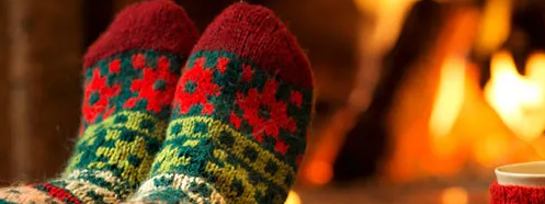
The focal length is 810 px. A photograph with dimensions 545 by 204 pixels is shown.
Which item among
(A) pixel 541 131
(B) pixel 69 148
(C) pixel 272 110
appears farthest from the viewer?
(A) pixel 541 131

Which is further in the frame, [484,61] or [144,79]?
[484,61]

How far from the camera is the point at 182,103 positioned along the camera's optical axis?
0.75 meters

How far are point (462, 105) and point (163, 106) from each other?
713mm

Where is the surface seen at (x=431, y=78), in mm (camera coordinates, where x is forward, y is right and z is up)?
(1364, 269, 40)

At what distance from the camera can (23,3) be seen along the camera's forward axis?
1.13 metres

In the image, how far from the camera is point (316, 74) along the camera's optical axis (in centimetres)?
142

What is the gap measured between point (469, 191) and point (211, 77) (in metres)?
0.65

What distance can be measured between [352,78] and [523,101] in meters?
0.29

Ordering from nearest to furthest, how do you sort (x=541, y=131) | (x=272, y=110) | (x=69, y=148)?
1. (x=272, y=110)
2. (x=69, y=148)
3. (x=541, y=131)

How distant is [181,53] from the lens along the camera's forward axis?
2.80ft

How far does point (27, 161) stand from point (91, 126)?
15.2 inches

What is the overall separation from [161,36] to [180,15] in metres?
0.03

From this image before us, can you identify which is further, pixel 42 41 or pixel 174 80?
pixel 42 41

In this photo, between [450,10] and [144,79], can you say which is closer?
[144,79]

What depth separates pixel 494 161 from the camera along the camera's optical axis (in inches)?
53.8

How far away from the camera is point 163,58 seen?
851 mm

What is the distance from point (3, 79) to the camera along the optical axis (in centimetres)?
114

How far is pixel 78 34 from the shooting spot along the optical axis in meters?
1.22

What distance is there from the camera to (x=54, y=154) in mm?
1183

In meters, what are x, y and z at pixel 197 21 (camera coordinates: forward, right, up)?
(1.38, -0.13, 0.14)

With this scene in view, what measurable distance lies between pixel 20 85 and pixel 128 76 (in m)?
0.36

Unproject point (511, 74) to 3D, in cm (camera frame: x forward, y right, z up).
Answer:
(136, 40, 5)
